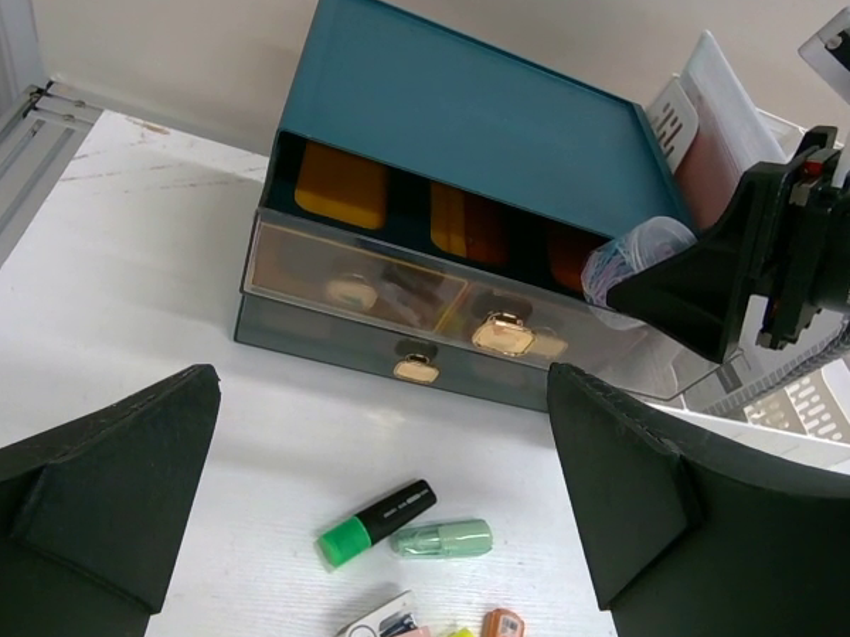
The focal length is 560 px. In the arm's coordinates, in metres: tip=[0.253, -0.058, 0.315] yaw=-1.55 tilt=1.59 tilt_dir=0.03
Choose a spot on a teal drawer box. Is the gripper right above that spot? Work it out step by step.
Teal drawer box: pixel (482, 109)
Going straight down, the gripper lands at: (237, 619)
Offset right in the image ≈ 0.100 m
Offset up in the image ≈ 0.316 m
Image right, in the arm's axes = (cos(yaw), sin(yaw)) = (cos(-1.55), sin(-1.55)) = (0.021, -1.000)
Image up, in the arm's axes = (-sin(yaw), cos(yaw)) = (1.000, 0.021)
Move = offset right * image right + offset up * image up = 0.100 * (0.021, -1.000) + 0.316 * (1.000, 0.021) = (0.318, -0.093) m
New position = tip + move = (0.253, -0.058) + (0.318, -0.093) = (0.571, -0.151) m
Length of the move = sqrt(0.318^2 + (-0.093)^2) = 0.331 m
Lined up (within 0.02 m)? 0.331 >= 0.02, so no
